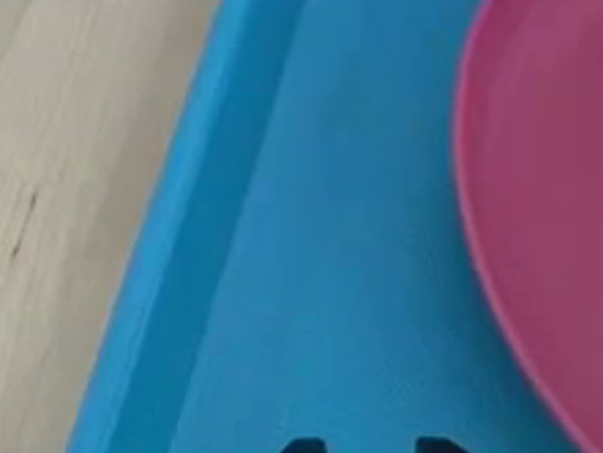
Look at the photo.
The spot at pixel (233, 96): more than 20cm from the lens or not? Yes
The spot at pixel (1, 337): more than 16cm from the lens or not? Yes
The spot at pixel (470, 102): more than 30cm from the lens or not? No
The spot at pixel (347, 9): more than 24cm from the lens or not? Yes
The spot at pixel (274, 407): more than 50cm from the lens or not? No
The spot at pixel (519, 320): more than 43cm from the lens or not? No
